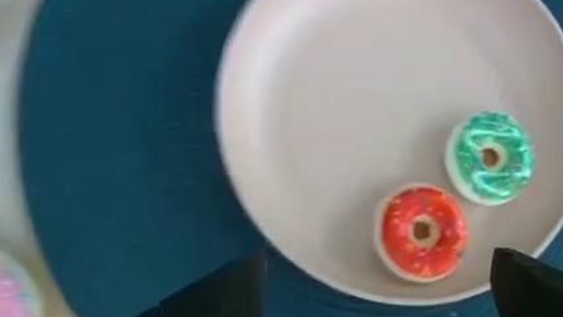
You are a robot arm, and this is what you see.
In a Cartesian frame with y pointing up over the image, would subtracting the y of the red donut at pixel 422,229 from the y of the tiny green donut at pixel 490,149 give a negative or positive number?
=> Positive.
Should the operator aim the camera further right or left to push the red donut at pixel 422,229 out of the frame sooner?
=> Left.
